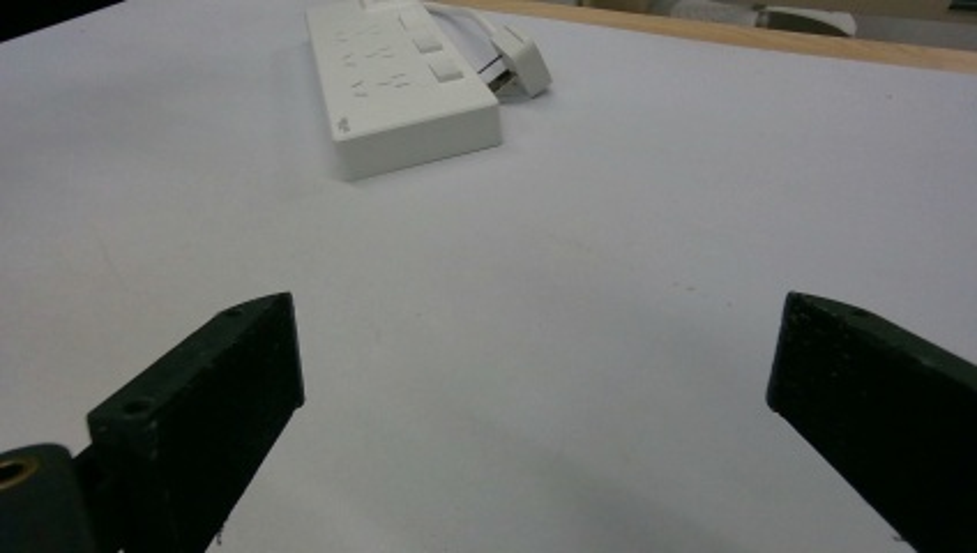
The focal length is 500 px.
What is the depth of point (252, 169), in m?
0.273
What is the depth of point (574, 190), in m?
0.237
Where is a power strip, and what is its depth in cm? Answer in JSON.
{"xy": [411, 104], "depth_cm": 25.7}
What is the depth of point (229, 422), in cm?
7.3
